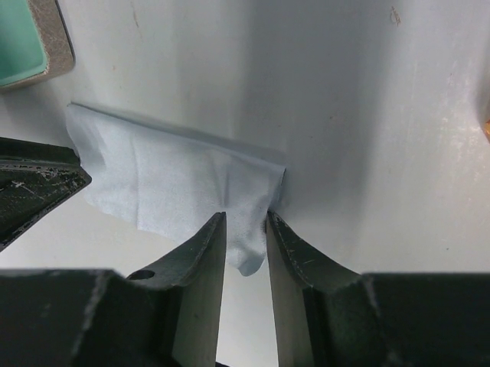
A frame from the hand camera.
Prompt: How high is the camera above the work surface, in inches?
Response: 5.0 inches.

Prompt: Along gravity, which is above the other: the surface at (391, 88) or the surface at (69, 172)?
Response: The surface at (69, 172).

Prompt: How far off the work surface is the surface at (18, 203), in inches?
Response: 2.0 inches.

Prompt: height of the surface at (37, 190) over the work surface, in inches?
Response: 1.6 inches.

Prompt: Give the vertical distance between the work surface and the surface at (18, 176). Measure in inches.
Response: 1.8 inches.

